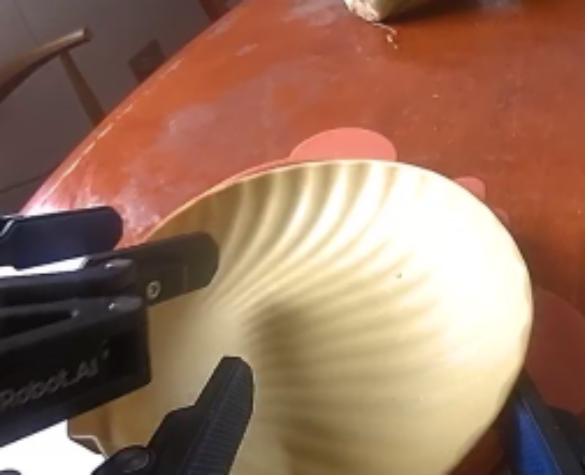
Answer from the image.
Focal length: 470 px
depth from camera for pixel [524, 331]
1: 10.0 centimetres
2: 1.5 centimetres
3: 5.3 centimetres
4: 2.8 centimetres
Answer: 1: 10.0 centimetres
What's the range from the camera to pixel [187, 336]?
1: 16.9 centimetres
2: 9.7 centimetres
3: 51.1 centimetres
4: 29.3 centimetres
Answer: 1: 16.9 centimetres
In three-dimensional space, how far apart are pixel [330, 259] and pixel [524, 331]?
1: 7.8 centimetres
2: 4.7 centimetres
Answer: 1: 7.8 centimetres
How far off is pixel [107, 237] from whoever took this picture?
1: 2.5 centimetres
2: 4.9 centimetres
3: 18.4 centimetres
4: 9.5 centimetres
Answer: 3: 18.4 centimetres
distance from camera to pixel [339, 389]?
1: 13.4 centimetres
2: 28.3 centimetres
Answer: 1: 13.4 centimetres
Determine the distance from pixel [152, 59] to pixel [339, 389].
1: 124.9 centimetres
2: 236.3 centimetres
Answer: 1: 124.9 centimetres
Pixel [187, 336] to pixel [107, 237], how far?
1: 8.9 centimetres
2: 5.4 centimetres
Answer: 2: 5.4 centimetres
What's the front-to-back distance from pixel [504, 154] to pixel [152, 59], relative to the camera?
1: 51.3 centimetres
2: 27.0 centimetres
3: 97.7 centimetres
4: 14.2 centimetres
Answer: 3: 97.7 centimetres
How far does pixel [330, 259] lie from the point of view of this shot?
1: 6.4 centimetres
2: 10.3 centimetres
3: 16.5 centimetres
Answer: 3: 16.5 centimetres
